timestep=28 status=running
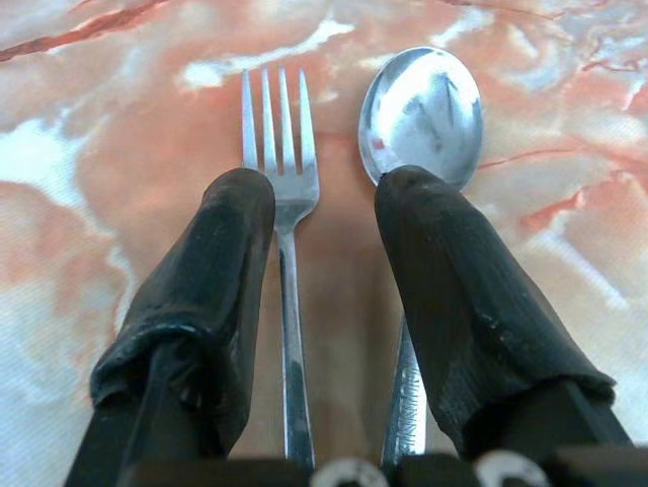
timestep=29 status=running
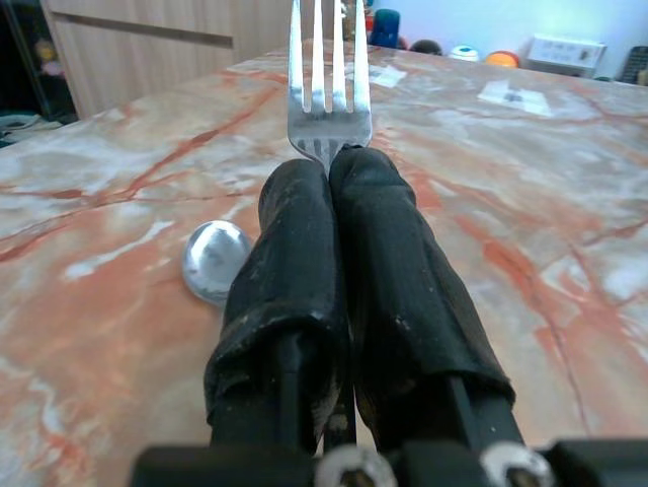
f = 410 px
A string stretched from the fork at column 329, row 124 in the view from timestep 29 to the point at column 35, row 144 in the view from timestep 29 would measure 377mm.
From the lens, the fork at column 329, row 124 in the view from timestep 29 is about 111mm away.
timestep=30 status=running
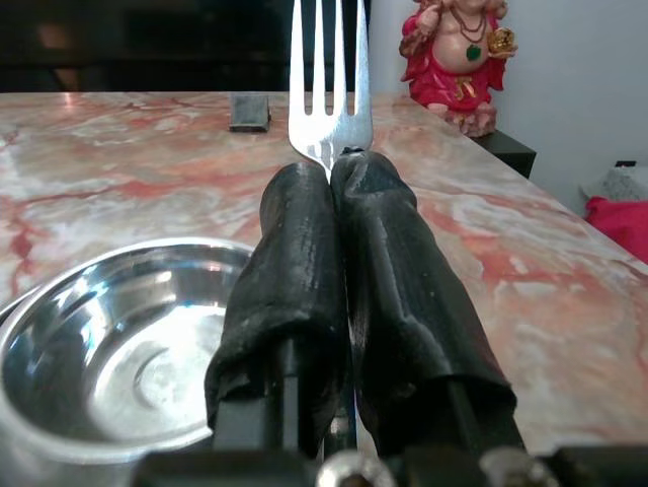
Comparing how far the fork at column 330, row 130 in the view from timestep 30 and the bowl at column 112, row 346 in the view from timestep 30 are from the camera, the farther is the bowl.
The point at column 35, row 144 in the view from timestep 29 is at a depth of 374mm.
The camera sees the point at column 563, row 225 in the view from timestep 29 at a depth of 312mm.
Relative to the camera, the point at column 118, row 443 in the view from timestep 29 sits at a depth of 162mm.
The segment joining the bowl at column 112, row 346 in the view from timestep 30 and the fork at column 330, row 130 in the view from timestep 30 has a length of 193mm.
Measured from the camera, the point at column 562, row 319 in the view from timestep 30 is 285mm away.
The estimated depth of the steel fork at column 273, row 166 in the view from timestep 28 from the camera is 132mm.
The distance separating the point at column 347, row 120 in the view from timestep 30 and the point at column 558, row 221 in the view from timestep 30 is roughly 381mm.
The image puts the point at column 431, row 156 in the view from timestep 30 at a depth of 570mm.
